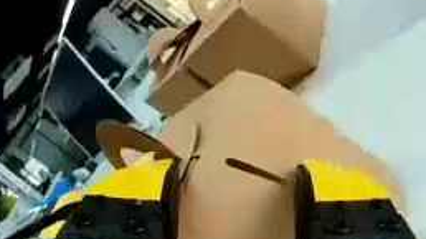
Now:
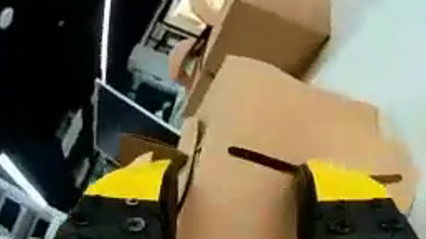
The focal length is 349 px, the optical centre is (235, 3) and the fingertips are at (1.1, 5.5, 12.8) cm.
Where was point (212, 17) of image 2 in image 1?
[204, 14]
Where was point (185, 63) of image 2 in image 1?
[163, 50]
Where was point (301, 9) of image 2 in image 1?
[296, 33]
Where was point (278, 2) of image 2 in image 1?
[277, 21]
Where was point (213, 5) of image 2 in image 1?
[209, 3]
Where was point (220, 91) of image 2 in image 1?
[222, 103]
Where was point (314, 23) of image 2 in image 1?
[306, 51]
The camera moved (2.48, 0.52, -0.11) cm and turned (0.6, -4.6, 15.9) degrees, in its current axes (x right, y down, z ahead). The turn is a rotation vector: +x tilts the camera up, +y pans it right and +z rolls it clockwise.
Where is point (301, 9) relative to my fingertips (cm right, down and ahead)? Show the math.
Same point in image 1: (296, 33)
Lens distortion: small
Corrected for the turn = (296, 33) rotated by (-0.6, 4.6, -15.9) degrees = (332, 15)
Parallax in x = 332 - 301 = 31 px
Pixels from centre = 332 - 235 = 97 px
Depth = (focal length * move right - pixels from centre * move ahead) / parallax = (349 * 2.48 - 97 * (-0.11)) / 31 = (865.52 - (-10.67)) / 31 = 876.19 / 31 = 28.3 cm
Right of the camera = (x - centre x) * depth / focal length = (301 - 235) * 28.3 / 349 = 5.4 cm
Down from the camera = (y - centre y) * depth / focal length = (9 - 3) * 28.3 / 349 = 0.5 cm
Offset = (right, down, depth) - fingertips = (5.4, 0.5, 28.3) - (1.1, 5.5, 12.8) = (4.3, -5.0, 15.5) cm
Between the fingers? no
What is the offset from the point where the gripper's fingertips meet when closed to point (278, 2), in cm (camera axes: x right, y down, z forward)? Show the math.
Same point in image 1: (277, 21)
Lens distortion: small
Corrected for the turn = (277, 21) rotated by (-0.6, 4.6, -15.9) degrees = (309, 9)
Parallax in x = 309 - 278 = 31 px
Pixels from centre = 309 - 235 = 74 px
Depth = (focal length * move right - pixels from centre * move ahead) / parallax = (349 * 2.48 - 74 * (-0.11)) / 31 = (865.52 - (-8.14)) / 31 = 873.66 / 31 = 28.2 cm
Right of the camera = (x - centre x) * depth / focal length = (278 - 235) * 28.2 / 349 = 3.5 cm
Down from the camera = (y - centre y) * depth / focal length = (2 - 3) * 28.2 / 349 = -0.1 cm
Offset = (right, down, depth) - fingertips = (3.5, -0.1, 28.2) - (1.1, 5.5, 12.8) = (2.4, -5.6, 15.4) cm
Between the fingers? no
